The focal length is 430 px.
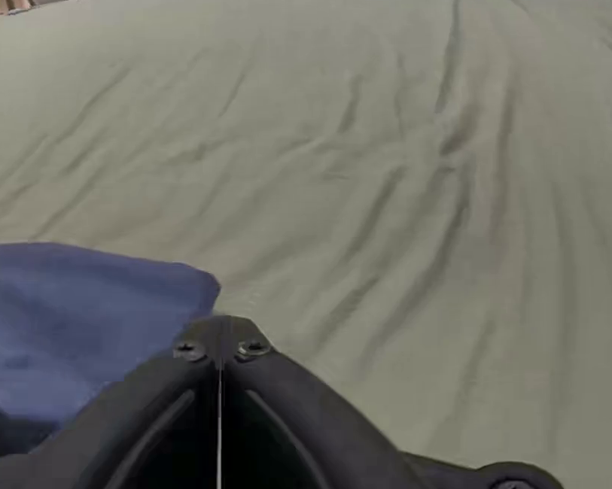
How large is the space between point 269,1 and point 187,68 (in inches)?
13.10

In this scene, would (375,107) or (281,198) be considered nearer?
(281,198)

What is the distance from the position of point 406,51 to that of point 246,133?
288 millimetres

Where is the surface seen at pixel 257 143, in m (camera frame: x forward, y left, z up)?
(0.416, 0.048, 0.101)

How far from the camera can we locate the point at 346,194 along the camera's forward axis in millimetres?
362

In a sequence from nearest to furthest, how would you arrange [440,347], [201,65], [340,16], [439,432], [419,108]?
[439,432], [440,347], [419,108], [201,65], [340,16]

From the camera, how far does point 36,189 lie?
14.55 inches

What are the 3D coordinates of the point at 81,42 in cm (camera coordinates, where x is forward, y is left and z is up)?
(67.2, 42.8, 37.9)

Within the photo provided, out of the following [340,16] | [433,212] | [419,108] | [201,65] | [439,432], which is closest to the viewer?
[439,432]

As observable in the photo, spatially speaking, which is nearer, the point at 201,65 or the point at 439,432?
the point at 439,432

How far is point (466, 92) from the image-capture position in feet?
1.543

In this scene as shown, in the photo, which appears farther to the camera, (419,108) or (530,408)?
(419,108)

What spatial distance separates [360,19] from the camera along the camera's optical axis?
2.147 ft

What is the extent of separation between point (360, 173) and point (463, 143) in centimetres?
11.8

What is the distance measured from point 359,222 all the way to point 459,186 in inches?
3.95

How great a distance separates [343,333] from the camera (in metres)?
0.275

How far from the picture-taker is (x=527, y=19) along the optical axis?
644 mm

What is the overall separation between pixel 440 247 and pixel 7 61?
842 millimetres

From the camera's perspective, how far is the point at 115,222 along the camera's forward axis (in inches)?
13.44

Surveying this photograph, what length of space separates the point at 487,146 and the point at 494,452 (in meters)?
0.287

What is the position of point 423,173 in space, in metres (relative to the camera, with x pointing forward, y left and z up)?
(0.376, -0.107, 0.060)

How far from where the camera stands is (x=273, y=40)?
1.986 feet

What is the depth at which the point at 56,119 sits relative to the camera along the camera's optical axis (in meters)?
0.465
